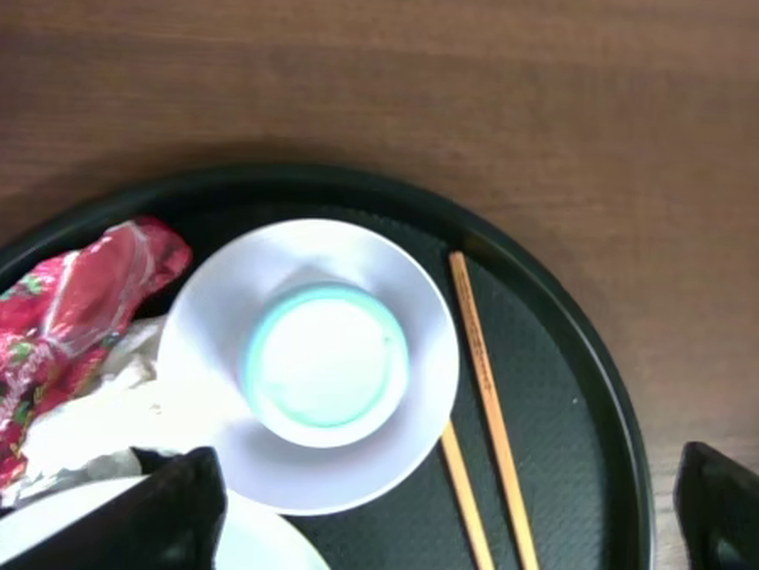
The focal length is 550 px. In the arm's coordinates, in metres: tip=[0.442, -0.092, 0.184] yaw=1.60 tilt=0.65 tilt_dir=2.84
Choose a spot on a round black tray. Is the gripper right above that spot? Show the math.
Round black tray: at (391, 542)
Spot straight below the gripper: (380, 419)
Offset right in the image ≈ 0.018 m
Offset up in the image ≈ -0.069 m
Image right, in the arm's axes = (cos(yaw), sin(yaw)) = (cos(1.60), sin(1.60)) = (-0.029, 1.000)
Image up, in the arm's axes = (-sin(yaw), cos(yaw)) = (-1.000, -0.029)
Move = offset right × image right + offset up × image up = 0.018 × (-0.029, 1.000) + (-0.069) × (-1.000, -0.029) = (0.068, 0.020) m
New position = tip + move = (0.442, -0.092) + (0.068, 0.020) = (0.510, -0.072) m
Distance to move = √(0.068² + 0.020²) = 0.071 m
Lined up (within 0.02 m)? 0.071 ≥ 0.02, so no
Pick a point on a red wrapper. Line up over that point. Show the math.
Red wrapper: at (16, 362)
Spot straight below the gripper: (380, 419)
Offset right in the image ≈ -0.147 m
Offset up in the image ≈ 0.017 m
Image right, in the arm's axes = (cos(yaw), sin(yaw)) = (cos(1.60), sin(1.60)) = (-0.029, 1.000)
Image up, in the arm's axes = (-sin(yaw), cos(yaw)) = (-1.000, -0.029)
Move = offset right × image right + offset up × image up = -0.147 × (-0.029, 1.000) + 0.017 × (-1.000, -0.029) = (-0.013, -0.147) m
New position = tip + move = (0.442, -0.092) + (-0.013, -0.147) = (0.429, -0.239) m
Distance to move = √((-0.013)² + (-0.147)²) = 0.148 m
Lined up already (within 0.02 m)? 0.148 ≥ 0.02, so no
